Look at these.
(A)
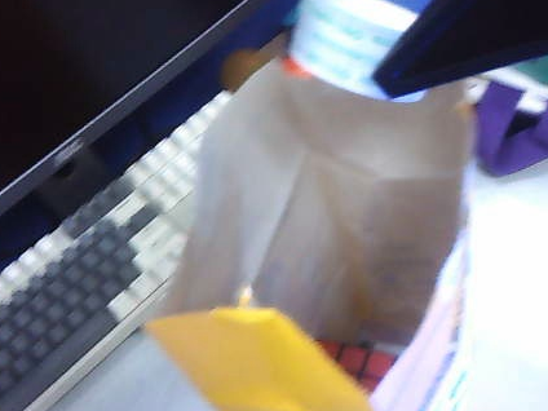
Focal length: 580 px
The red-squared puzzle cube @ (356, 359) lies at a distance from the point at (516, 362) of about 13.2 cm.
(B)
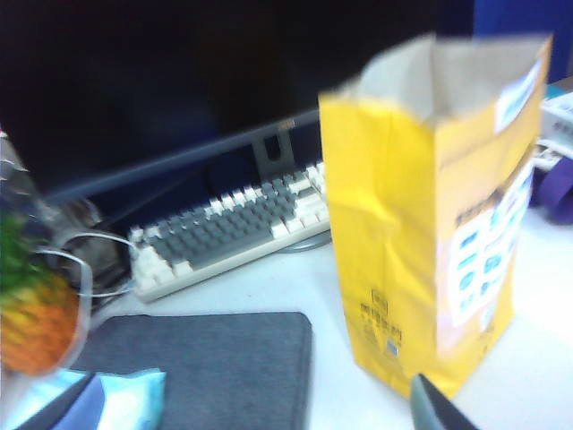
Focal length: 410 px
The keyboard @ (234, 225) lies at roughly 60.6 cm from the camera.
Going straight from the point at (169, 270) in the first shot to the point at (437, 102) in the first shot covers 35.7 cm.
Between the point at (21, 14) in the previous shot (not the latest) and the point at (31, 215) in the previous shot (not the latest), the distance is 26.4 cm.
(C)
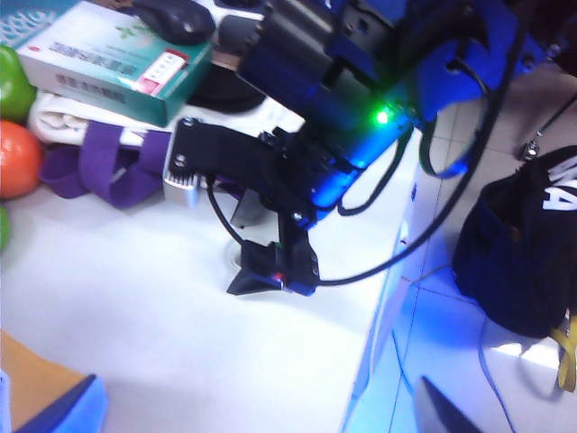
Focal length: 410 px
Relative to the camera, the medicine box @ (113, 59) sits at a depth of 39.0 cm.
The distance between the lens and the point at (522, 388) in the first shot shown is 42.4 cm.
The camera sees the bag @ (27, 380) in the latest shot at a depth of 32.4 cm.
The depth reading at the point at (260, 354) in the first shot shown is 22.0 cm.
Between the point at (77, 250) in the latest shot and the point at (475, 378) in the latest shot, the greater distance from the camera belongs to the point at (475, 378) in the latest shot.
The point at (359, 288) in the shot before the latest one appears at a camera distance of 33.9 cm.
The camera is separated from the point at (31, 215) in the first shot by 61.7 cm.
